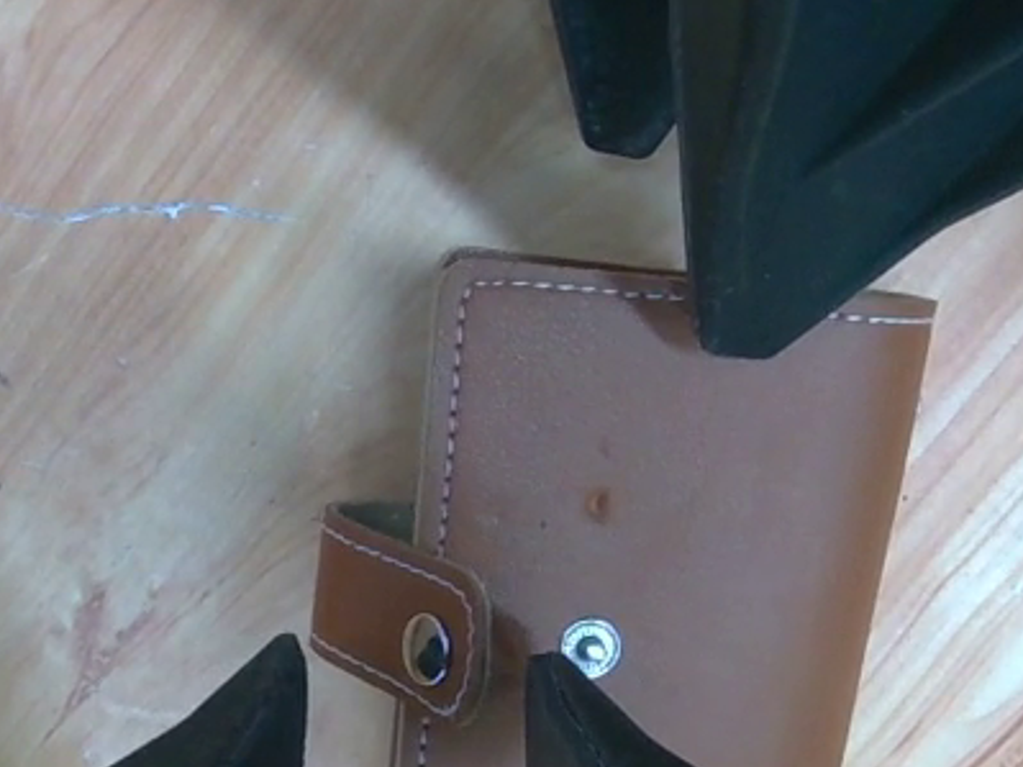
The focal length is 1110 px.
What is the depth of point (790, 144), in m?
0.101
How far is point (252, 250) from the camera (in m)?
0.167
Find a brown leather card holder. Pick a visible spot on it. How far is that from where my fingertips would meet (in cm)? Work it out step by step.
Where the fingertips would meet: pixel (414, 660), depth ≈ 14.9 cm
Brown leather card holder: pixel (644, 524), depth ≈ 15.4 cm
Forward = object depth - fingertip depth = 15.4 - 14.9 = 0.5 cm
Right of the fingertips ≈ 3.2 cm
Down from the fingertips ≈ -1.8 cm
Distance = √(forward² + right² + down²) = √(0.5² + 3.2² + (-1.8)²) = 3.7 cm
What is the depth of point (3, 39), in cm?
15.8
